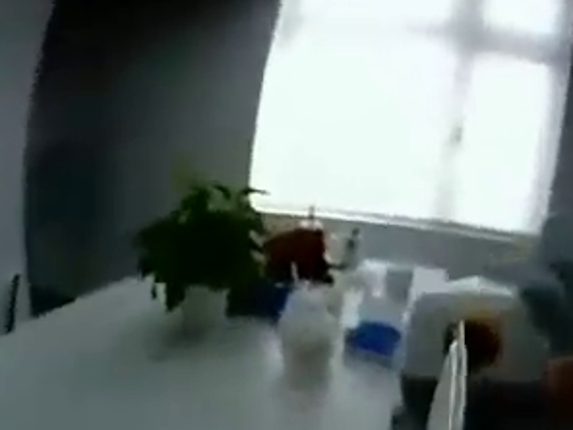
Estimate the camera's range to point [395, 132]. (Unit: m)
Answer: Roughly 2.22 meters.
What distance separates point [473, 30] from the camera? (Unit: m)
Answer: Roughly 2.01 meters.
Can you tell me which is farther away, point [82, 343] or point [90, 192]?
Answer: Point [90, 192].
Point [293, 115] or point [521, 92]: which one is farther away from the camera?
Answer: Point [293, 115].
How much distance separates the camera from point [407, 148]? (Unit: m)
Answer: Roughly 2.20 meters.
